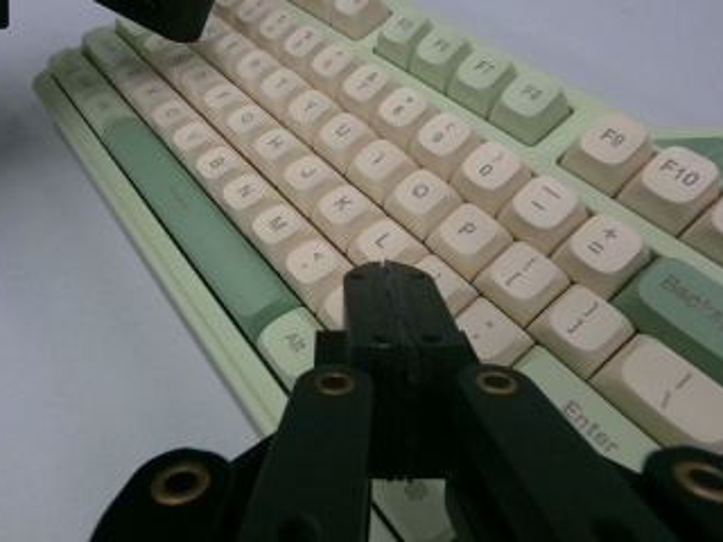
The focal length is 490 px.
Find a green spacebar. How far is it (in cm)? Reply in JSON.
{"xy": [247, 285], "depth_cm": 14.4}
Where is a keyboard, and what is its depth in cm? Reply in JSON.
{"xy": [333, 141], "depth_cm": 16.4}
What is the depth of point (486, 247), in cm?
13.2
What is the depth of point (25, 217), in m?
0.218
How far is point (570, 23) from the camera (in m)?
0.218
